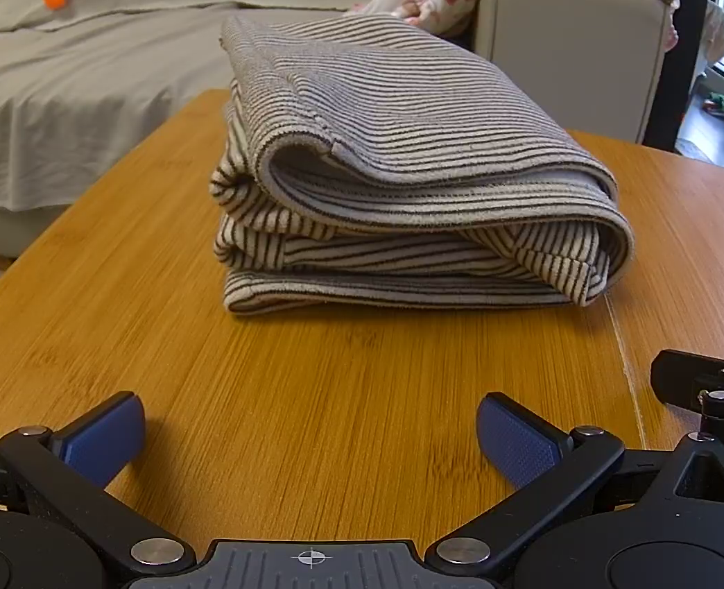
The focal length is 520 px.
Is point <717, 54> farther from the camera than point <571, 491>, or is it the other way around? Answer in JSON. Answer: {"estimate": "point <717, 54>"}
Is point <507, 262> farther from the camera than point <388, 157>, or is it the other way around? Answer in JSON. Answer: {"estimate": "point <507, 262>"}
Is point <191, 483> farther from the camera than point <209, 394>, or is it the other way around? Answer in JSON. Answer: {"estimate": "point <209, 394>"}
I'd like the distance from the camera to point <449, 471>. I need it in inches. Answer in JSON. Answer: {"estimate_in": 5.8}
